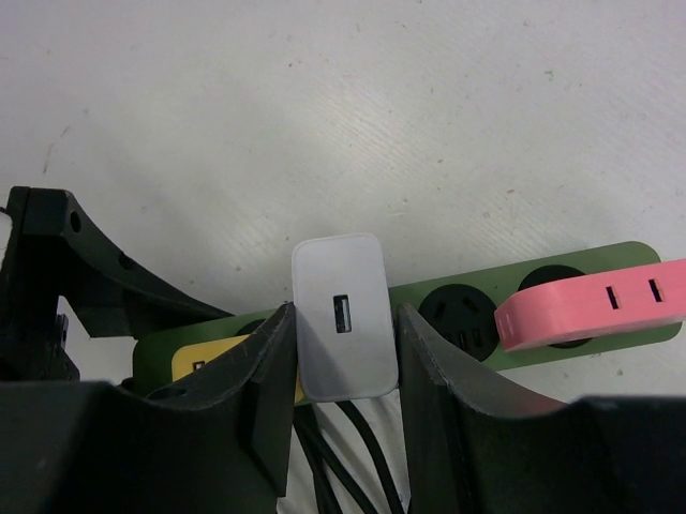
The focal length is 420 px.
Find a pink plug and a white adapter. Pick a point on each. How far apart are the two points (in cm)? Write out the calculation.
Pink plug: pixel (641, 297), depth ≈ 13.8 cm
White adapter: pixel (344, 321), depth ≈ 14.0 cm
Offset across the image ≈ 9.9 cm
Depth offset = 14.0 − 13.8 = 0.2 cm
Total distance = √(offset across the image² + depth offset²) = √(9.9² + 0.2²) = 9.9 cm
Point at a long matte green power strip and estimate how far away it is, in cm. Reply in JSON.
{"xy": [153, 352], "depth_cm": 20.0}
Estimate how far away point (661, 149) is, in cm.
22.3
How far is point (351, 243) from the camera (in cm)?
14.8
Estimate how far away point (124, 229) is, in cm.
30.4
